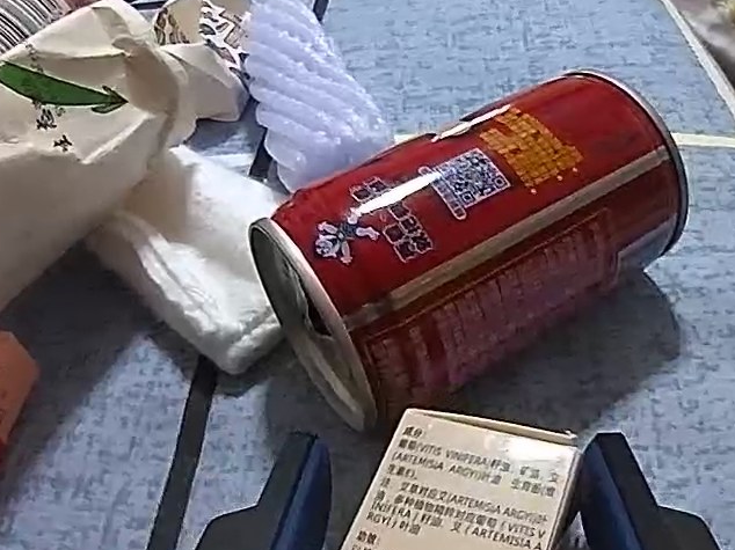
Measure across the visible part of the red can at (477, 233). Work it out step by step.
Real size ≈ 4.6 cm
Edge pixels: (429, 134), (530, 343)
Apparent size = √((530 - 429)² + (343 - 134)²) = 232 px
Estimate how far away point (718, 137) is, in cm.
21.8
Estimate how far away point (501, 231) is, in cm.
13.0
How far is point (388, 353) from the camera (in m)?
0.12
